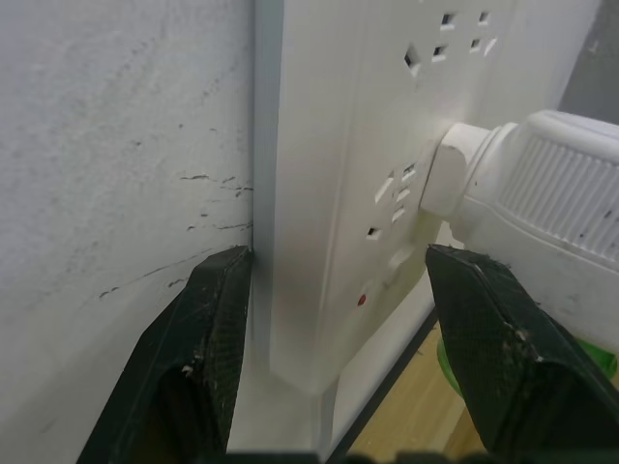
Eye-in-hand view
Query: Tell me how far into the scene the point at (459,333) sits, measured from the camera.
Result: It's 3.2 in away.
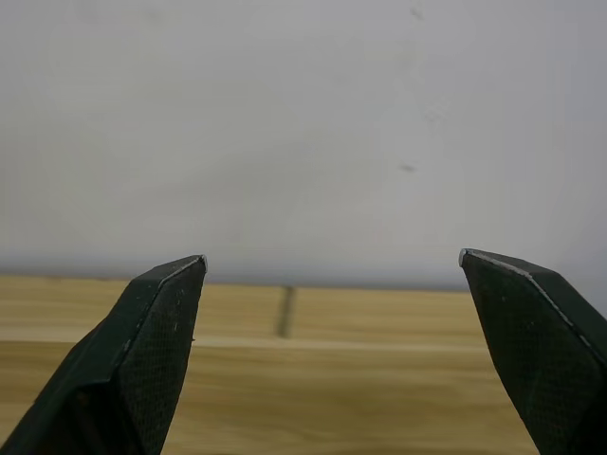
Query: Tell me how far into the scene the point at (172,381) sits, measured from the camera.
Result: It's 2.9 in away.
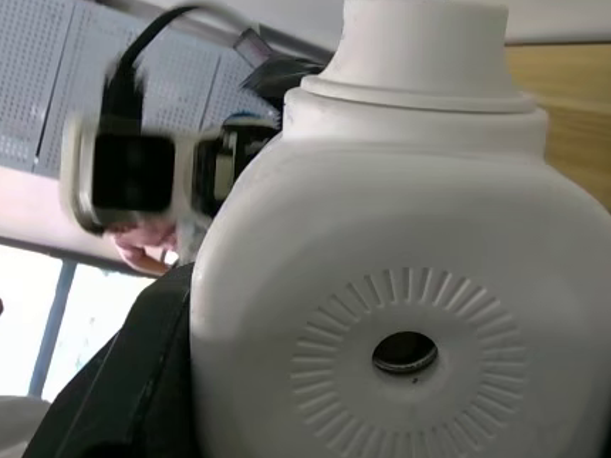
Query: Tell me how far into the scene the point at (195,394) sits, measured from the camera.
Result: It's 2.9 in away.
